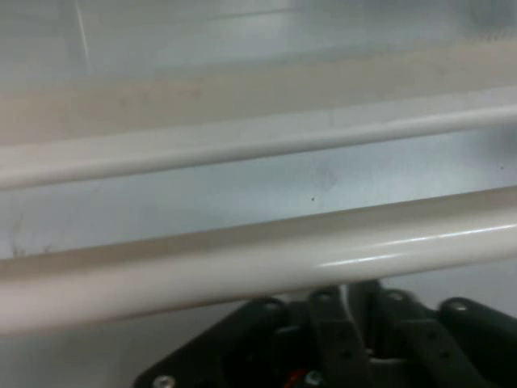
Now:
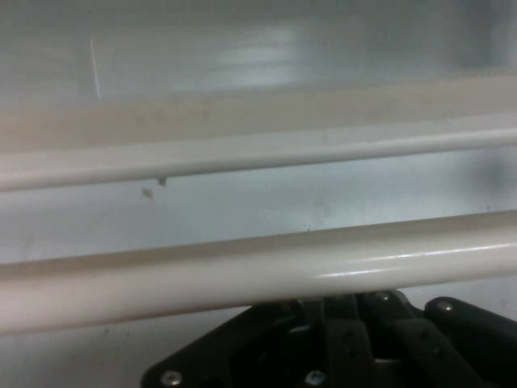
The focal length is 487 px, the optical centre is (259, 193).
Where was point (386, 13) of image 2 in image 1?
out of view
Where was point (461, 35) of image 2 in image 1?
out of view
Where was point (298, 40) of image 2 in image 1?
out of view
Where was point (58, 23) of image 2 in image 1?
out of view
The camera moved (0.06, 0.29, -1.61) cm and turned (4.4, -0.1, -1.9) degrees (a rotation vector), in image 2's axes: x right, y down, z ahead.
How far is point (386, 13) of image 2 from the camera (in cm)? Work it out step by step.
Match in image 1: out of view, so can't triangulate
Depth ~ 33.4 cm
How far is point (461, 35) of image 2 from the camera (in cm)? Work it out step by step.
Match in image 1: out of view, so can't triangulate
Depth ~ 33.5 cm
